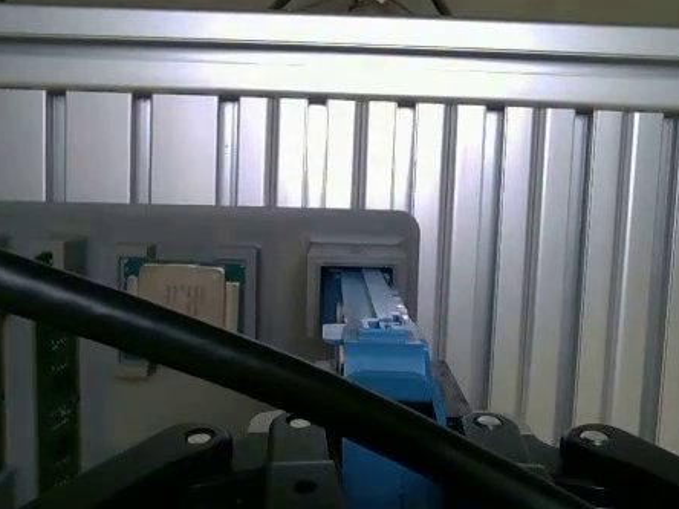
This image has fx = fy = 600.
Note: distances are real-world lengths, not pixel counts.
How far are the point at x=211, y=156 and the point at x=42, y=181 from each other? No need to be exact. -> About 0.08 meters.
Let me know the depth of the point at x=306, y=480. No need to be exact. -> Looks like 0.09 meters.
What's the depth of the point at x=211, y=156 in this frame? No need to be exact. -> About 0.27 meters.
